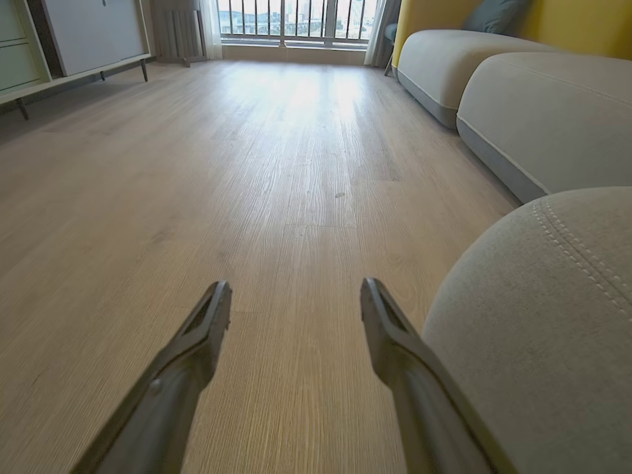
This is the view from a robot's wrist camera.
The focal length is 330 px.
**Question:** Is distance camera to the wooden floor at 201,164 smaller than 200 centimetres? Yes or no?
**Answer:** Yes.

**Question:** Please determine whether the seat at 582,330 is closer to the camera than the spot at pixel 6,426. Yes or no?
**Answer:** Yes.

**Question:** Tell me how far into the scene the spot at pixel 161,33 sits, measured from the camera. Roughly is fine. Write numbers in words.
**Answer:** Two hundred seventy-five centimetres.

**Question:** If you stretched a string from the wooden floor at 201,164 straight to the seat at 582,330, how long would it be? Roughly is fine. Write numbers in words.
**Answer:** One hundred eleven centimetres.

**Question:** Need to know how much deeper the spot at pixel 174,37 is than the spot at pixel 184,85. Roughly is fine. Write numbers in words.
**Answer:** Sixty-seven centimetres.

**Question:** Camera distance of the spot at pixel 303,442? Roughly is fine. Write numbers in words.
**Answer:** Forty-one centimetres.

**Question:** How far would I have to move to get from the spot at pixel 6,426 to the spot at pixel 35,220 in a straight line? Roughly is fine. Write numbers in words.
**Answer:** Fifty-eight centimetres.

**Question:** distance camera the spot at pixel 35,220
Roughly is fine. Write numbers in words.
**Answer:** Seventy-eight centimetres.

